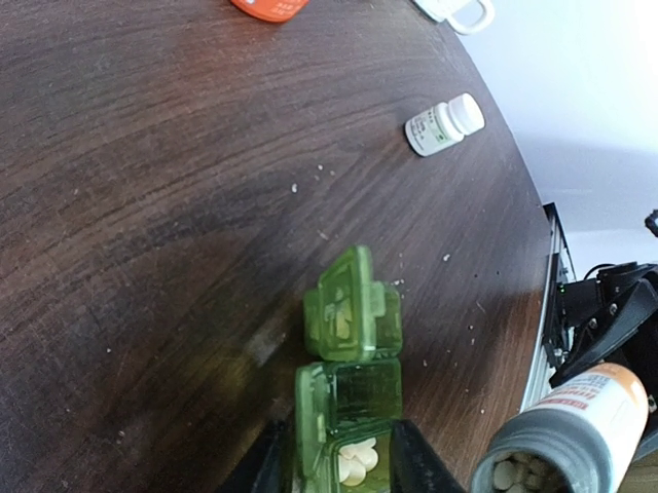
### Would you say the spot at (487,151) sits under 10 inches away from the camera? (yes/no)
No.

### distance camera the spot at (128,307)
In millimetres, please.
It's 93 millimetres away.

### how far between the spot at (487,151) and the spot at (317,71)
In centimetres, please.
My estimate is 25.0 centimetres.

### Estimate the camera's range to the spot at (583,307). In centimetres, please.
Somewhere near 37.4 centimetres.

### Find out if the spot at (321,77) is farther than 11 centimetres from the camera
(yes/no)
Yes.

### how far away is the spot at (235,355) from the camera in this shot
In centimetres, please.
It's about 11.5 centimetres away.

